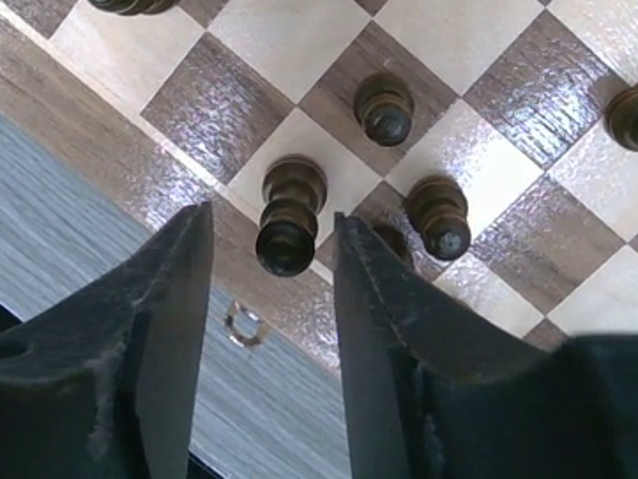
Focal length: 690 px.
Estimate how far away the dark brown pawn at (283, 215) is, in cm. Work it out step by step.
Physical span ≈ 1.2 cm
Edges: (264, 212), (316, 221)
Span in pixels = √((316 − 264)² + (221 − 212)²) = 53 px
Distance from the camera = focal length × physical span ÷ span in pixels = 690 × 1.2 ÷ 53 = 15.6 cm
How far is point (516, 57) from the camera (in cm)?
17.3
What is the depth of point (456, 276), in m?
0.191
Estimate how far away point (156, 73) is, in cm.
18.3
